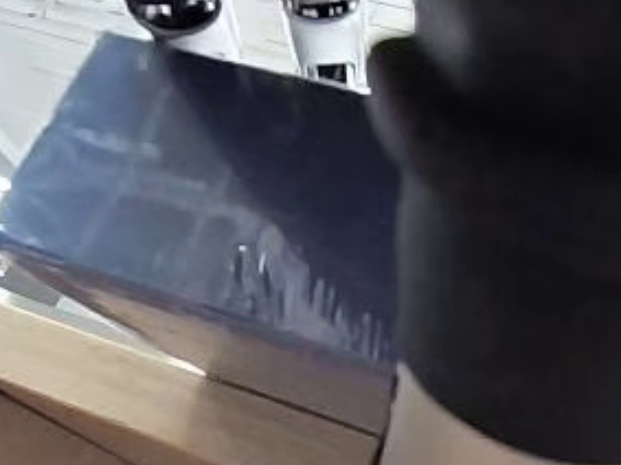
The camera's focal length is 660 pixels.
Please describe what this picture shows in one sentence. The picture shows a dark blue, box-like object with a shiny top beside a light wooden surface, with two white and black objects behind it and a large dark shape covering the right side.
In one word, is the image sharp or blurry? Blurry.
ok so point (433, 358) and the point at (200, 196), which one is further away from the camera in this shot The point at (200, 196)
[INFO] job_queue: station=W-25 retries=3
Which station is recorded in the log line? The recorded station is W-25.
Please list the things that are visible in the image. A dark blue box-like object, a light wooden surface, two white and black objects, and a large dark shape.
From this vantage point, how far off is point (442, 380)? 0.067m
is point (398, 191) closer than 0.05m to the camera No
